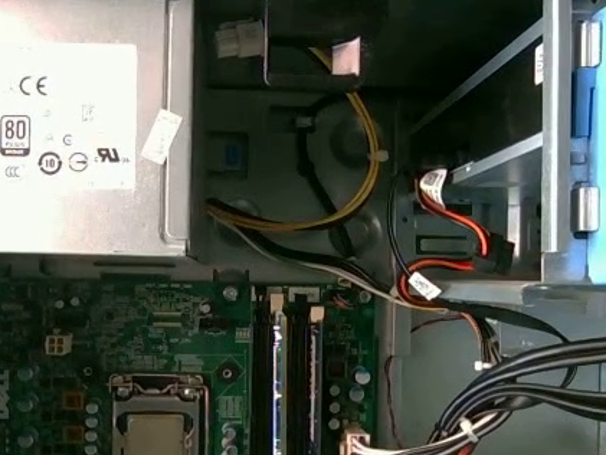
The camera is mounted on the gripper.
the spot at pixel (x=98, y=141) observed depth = 165 mm
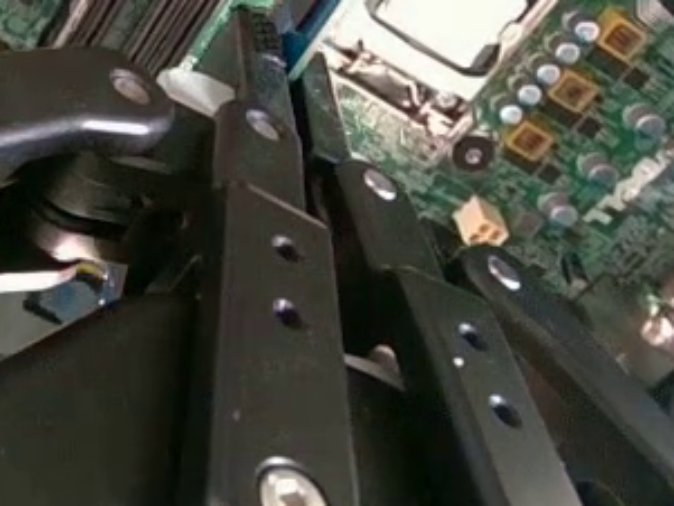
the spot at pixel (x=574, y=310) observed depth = 304 mm
